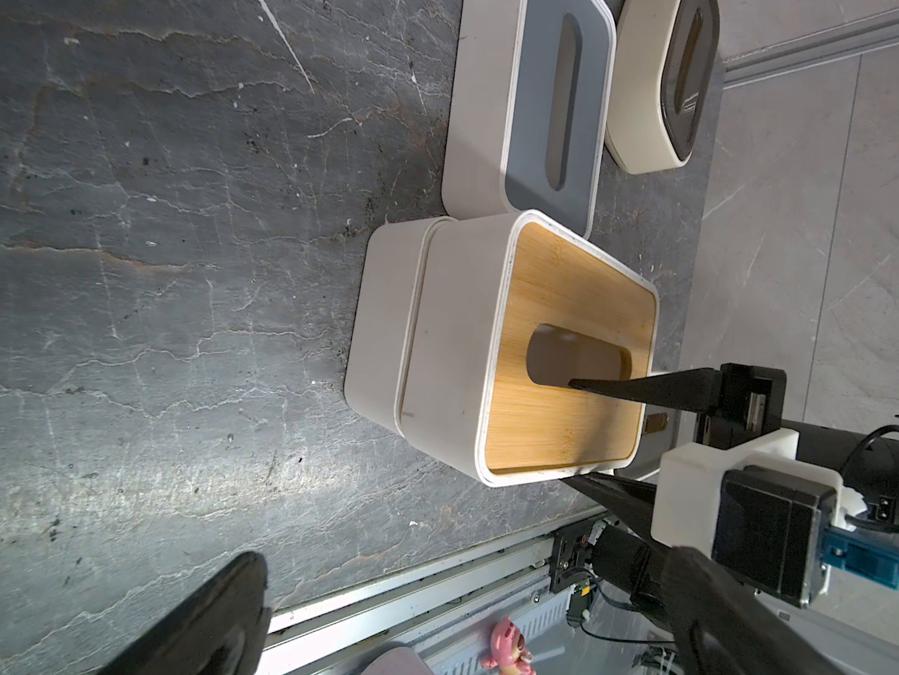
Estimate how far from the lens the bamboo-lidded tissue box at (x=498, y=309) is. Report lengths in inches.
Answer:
7.2 inches
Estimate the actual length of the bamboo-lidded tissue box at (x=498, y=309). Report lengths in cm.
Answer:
20.9 centimetres
